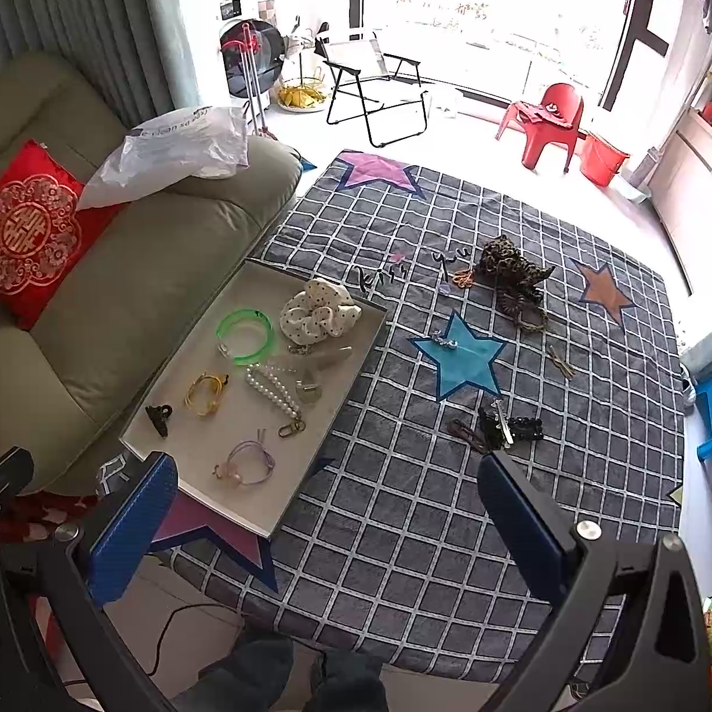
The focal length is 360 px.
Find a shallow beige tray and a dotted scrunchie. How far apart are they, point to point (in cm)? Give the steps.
Shallow beige tray: at (335, 398), depth ~ 40.6 cm
Dotted scrunchie: at (318, 312), depth ~ 42.2 cm
Gap across the image ~ 10.2 cm
Depth gap = 42.2 - 40.6 = 1.6 cm
Straight-line distance = sqrt(gap across the image**2 + depth gap**2) = sqrt(10.2**2 + 1.6**2) = 10.3 cm
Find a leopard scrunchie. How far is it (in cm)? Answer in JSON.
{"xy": [513, 265], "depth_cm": 45.7}
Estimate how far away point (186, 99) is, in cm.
80.7
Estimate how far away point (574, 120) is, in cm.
133.0
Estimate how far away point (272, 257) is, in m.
0.513
